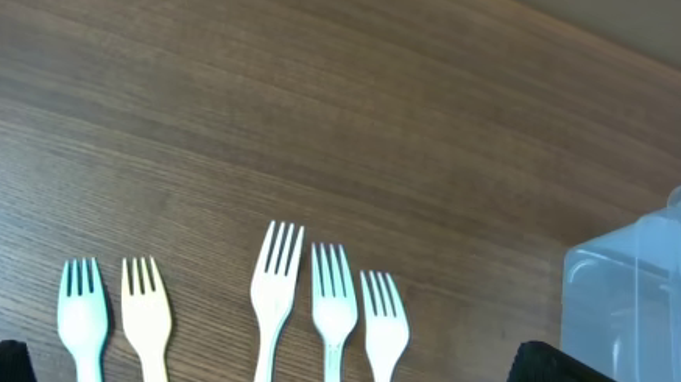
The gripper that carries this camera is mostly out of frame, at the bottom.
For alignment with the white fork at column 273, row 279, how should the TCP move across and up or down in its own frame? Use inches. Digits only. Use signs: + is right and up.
-0.1, -4.5
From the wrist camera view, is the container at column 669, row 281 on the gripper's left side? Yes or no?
no
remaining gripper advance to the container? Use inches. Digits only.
5.8
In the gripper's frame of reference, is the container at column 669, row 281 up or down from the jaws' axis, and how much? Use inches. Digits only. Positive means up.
-3.6
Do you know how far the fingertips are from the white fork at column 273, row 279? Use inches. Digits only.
8.5
